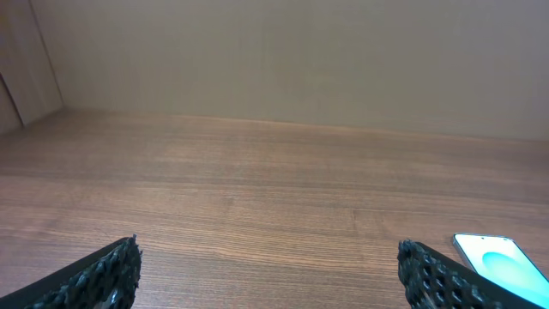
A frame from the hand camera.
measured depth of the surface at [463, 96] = 57.4 centimeters
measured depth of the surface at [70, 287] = 6.4 centimeters
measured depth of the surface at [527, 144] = 59.0 centimeters
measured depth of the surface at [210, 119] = 63.0 centimeters
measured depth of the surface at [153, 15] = 54.5 centimeters
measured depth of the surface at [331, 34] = 53.4 centimeters
